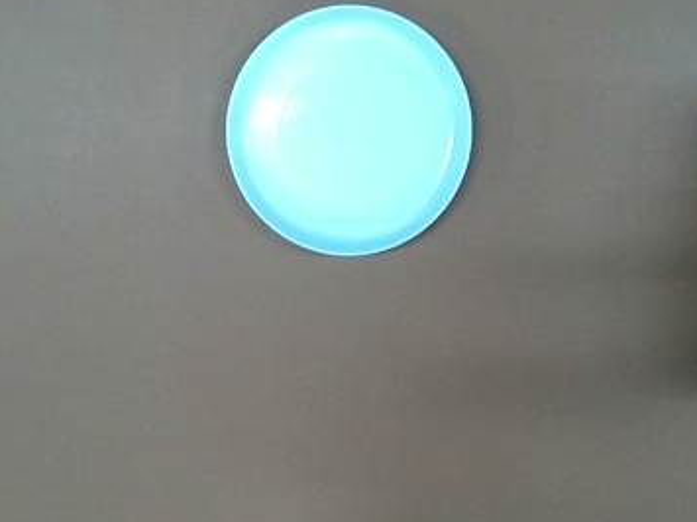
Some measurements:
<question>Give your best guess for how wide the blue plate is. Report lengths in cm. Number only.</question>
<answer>18.3</answer>
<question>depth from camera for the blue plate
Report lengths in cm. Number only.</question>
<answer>58.0</answer>
